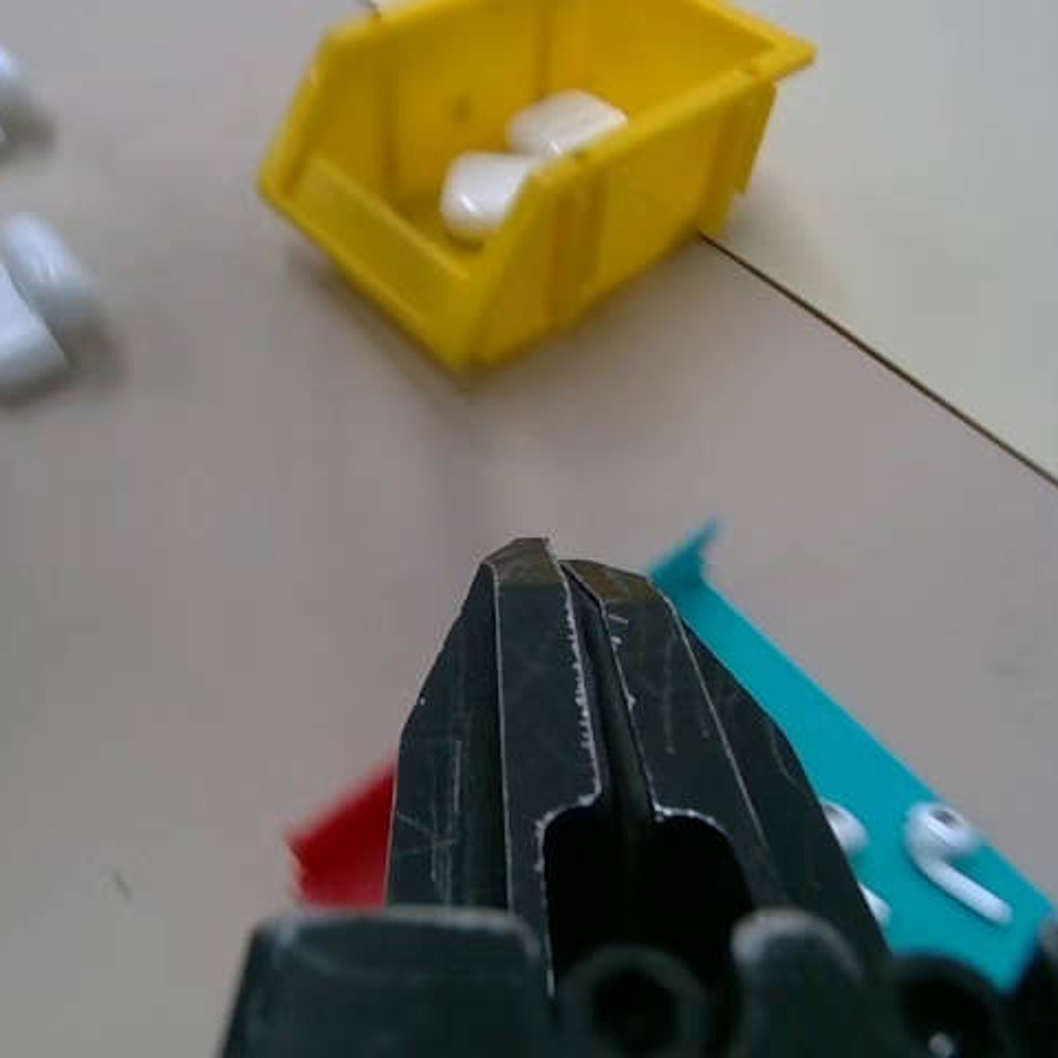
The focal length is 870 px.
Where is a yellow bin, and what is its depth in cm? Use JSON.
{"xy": [463, 289], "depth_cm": 26.9}
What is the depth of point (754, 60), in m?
0.29
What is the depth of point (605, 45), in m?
0.35
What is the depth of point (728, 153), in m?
0.31
